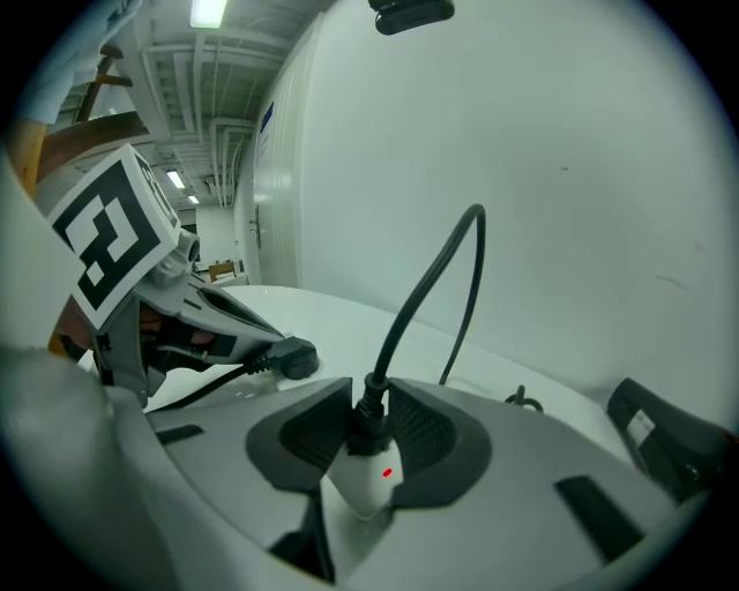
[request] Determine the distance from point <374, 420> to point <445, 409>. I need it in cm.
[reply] 5.4
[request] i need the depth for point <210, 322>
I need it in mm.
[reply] 92
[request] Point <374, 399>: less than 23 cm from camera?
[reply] yes
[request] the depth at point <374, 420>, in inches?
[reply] 3.7
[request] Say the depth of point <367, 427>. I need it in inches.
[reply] 3.7
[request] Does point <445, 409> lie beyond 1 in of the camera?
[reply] yes
